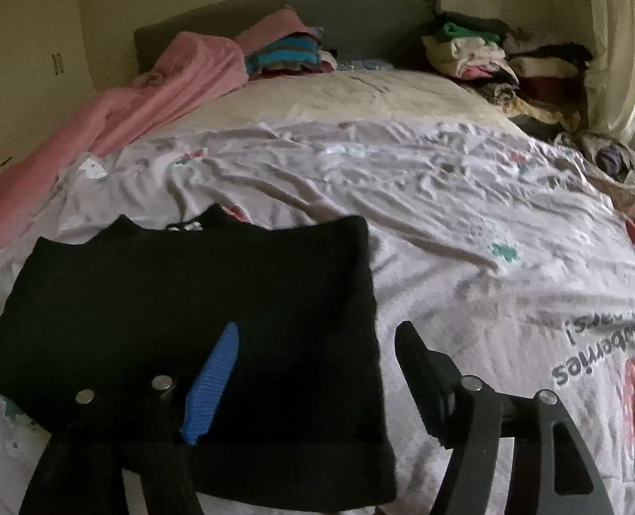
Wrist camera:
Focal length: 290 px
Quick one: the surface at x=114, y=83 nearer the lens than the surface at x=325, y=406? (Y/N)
N
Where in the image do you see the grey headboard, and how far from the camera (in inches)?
x=365, y=26, 51 in
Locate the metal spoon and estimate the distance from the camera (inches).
I'd need a view that shows the metal spoon, and this one doesn't.
